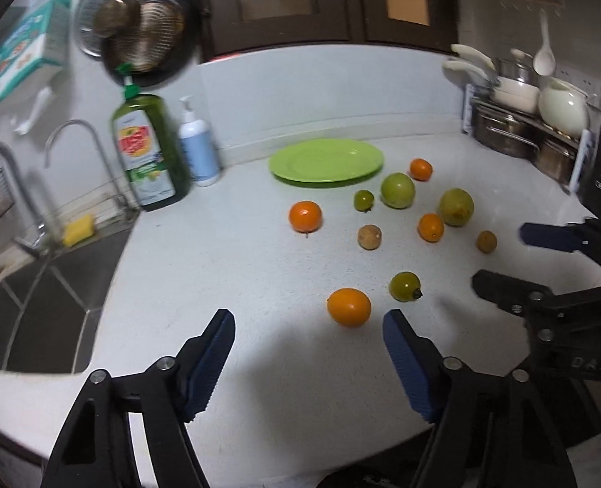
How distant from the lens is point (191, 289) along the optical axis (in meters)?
0.274

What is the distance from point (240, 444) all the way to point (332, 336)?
0.398 ft

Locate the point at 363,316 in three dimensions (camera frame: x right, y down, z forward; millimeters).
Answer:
(52, 61, 203)

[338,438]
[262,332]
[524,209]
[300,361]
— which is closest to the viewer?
[338,438]

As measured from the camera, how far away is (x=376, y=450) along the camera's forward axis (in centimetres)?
13.0

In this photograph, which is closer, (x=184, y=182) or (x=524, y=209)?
(x=524, y=209)

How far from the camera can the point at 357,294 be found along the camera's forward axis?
209mm

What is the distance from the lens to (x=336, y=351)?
0.200 m

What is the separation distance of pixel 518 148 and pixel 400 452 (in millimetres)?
749

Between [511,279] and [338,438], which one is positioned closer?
[511,279]

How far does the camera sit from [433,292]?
23.0 centimetres

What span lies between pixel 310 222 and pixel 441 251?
16.5 centimetres

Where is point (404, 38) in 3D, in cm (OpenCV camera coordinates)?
(28.7, -58.0, 49.9)

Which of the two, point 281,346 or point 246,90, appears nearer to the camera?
point 281,346

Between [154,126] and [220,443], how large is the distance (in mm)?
459

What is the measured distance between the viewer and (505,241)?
265 millimetres

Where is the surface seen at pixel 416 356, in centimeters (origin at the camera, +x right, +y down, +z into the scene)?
(4.0, 3.9, 7.6)

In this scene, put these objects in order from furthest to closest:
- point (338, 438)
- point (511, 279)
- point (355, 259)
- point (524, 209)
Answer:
point (524, 209), point (355, 259), point (338, 438), point (511, 279)

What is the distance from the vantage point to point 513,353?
157 millimetres

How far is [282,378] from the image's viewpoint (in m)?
0.186

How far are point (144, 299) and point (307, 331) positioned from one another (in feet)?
0.674

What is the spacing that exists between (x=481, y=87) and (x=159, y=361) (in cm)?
91.4

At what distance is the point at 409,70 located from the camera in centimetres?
50.6
